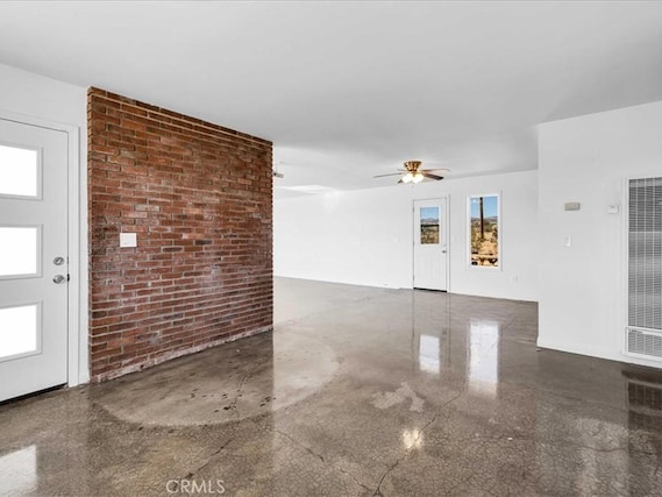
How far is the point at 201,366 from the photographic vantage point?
3.58 m

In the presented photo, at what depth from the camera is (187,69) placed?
283cm

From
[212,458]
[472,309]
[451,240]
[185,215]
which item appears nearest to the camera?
[212,458]

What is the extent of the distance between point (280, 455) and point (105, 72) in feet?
10.1

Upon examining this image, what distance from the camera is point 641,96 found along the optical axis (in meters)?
3.22

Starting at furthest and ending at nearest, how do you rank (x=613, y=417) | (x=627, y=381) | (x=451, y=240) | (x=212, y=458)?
1. (x=451, y=240)
2. (x=627, y=381)
3. (x=613, y=417)
4. (x=212, y=458)

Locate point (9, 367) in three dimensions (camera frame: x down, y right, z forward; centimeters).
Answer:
(90, -244, 283)

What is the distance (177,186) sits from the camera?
12.5ft

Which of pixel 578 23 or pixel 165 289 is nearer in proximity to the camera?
pixel 578 23

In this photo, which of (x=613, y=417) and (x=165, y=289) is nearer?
(x=613, y=417)

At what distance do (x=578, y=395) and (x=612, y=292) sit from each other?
137cm

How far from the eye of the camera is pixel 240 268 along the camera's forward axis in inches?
177

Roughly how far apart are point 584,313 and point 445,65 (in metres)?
2.94

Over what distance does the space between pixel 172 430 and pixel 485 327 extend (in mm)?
4040

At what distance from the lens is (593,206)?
3671 millimetres

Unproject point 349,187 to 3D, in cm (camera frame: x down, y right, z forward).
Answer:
(-148, 46, 887)

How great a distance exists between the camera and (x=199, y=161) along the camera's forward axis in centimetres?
401

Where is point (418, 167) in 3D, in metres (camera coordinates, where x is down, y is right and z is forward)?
(-1.30, 1.40, 5.76)

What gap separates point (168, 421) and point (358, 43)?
286 cm

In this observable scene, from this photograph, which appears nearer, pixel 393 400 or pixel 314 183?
pixel 393 400

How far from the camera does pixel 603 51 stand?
98.6 inches

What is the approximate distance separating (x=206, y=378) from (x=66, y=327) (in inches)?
48.4

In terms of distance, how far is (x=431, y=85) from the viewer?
306cm
